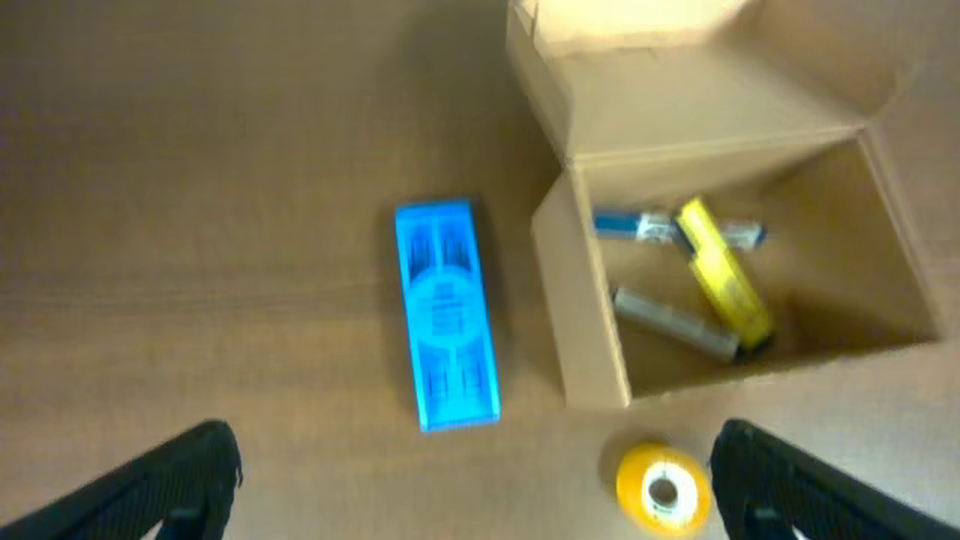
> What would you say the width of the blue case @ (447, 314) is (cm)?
The blue case @ (447, 314): about 5.1cm.
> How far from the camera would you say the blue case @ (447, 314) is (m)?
Maybe 0.316m.
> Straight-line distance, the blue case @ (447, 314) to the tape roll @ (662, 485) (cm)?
Around 18.8cm, point to point.
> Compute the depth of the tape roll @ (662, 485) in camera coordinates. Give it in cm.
33.1cm from the camera.
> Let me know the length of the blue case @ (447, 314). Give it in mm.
It comes to about 155mm.
